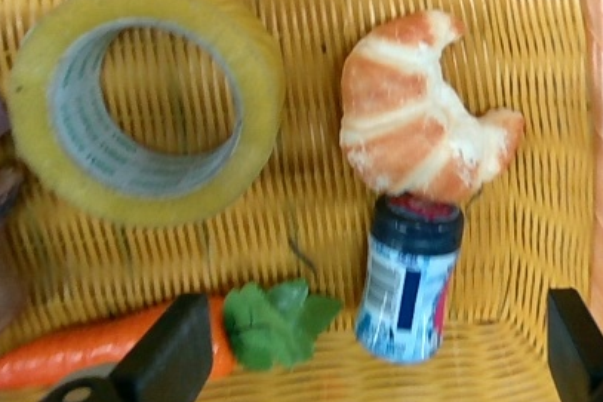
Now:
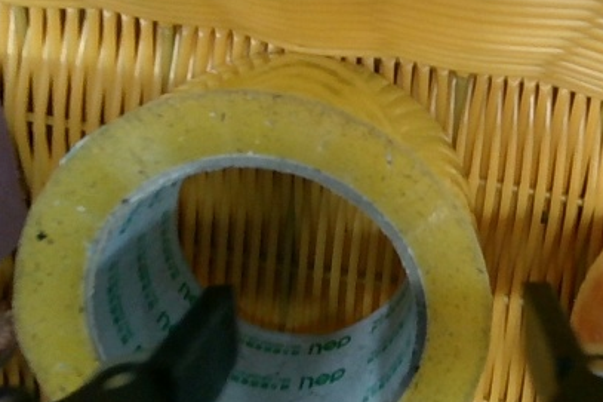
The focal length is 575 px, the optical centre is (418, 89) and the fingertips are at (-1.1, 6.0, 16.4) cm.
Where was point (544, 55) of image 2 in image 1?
out of view
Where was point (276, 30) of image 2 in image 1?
out of view
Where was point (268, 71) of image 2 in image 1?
out of view
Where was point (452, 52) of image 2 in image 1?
out of view
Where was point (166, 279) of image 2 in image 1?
[102, 128]
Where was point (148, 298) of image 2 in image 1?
[92, 134]
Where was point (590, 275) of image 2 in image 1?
[344, 67]
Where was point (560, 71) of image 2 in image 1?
out of view
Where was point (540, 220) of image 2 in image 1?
[321, 50]
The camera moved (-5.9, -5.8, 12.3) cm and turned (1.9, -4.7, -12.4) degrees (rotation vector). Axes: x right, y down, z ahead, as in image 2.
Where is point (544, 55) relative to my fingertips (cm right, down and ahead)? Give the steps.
Same point in image 1: out of view, so can't triangulate
Estimated depth ≈ 14.6 cm
Right of the camera = (x − centre x) × depth ÷ focal length = (544 − 418) × 14.6 ÷ 575 = 3.2 cm
Down from the camera = (y − centre y) × depth ÷ focal length = (55 − 89) × 14.6 ÷ 575 = -0.9 cm
From the fingertips = (right, down, depth) − fingertips = (3.2, -0.9, 14.6) − (-1.1, 6.0, 16.4) = (4.3, -6.9, -1.8) cm
If I closed now, would that point be between the fingertips? no
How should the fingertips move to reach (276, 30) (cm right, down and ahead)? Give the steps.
Same point in image 1: out of view, so can't triangulate
Estimated depth ≈ 15.2 cm
Right of the camera = (x − centre x) × depth ÷ focal length = (276 − 418) × 15.2 ÷ 575 = -3.8 cm
Down from the camera = (y − centre y) × depth ÷ focal length = (30 − 89) × 15.2 ÷ 575 = -1.6 cm
From the fingertips = (right, down, depth) − fingertips = (-3.8, -1.6, 15.2) − (-1.1, 6.0, 16.4) = (-2.7, -7.6, -1.2) cm
If I closed now, would that point be between the fingertips? no
